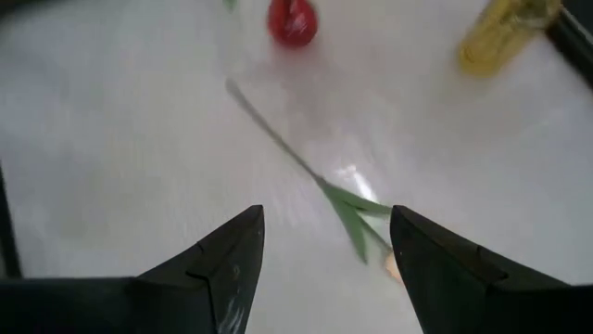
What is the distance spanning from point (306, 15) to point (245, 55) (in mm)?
102

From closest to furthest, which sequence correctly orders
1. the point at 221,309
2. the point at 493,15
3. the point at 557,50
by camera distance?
the point at 221,309, the point at 493,15, the point at 557,50

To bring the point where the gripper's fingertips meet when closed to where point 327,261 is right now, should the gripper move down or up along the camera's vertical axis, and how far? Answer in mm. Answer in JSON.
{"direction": "down", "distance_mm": 87}

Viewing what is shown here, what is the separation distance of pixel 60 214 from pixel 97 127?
118 mm

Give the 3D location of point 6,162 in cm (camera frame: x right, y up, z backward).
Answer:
(-38.2, 0.7, -38.4)

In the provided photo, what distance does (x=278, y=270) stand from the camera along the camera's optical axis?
1.106 ft

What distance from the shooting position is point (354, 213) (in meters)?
0.351

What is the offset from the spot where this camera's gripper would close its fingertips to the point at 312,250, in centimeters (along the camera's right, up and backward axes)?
(0.4, -7.6, -23.3)

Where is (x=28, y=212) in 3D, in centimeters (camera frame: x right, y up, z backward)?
(-33.6, -5.5, -36.5)

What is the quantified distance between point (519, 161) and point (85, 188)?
53.7cm

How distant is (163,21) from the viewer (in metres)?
0.435

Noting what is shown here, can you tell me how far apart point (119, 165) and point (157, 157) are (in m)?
0.050

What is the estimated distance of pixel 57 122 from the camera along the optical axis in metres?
0.398

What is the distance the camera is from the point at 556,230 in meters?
0.337

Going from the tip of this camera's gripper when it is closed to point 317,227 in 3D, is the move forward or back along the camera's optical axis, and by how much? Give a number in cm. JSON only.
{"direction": "forward", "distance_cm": 24.0}

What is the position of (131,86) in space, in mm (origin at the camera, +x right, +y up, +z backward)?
(-233, 112, -409)

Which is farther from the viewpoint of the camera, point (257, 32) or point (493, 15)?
point (257, 32)

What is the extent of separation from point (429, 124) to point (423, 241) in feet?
1.094

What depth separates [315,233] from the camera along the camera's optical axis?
0.347 m

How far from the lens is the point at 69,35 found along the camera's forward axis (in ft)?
1.426

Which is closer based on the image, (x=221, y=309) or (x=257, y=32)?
(x=221, y=309)

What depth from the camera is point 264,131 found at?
38.4cm

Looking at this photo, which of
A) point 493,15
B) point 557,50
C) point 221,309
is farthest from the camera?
point 557,50

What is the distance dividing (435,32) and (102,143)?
47.4 cm

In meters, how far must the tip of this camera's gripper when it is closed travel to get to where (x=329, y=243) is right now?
0.245

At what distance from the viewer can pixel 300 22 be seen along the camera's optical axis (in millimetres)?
372

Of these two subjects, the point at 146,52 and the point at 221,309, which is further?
the point at 146,52
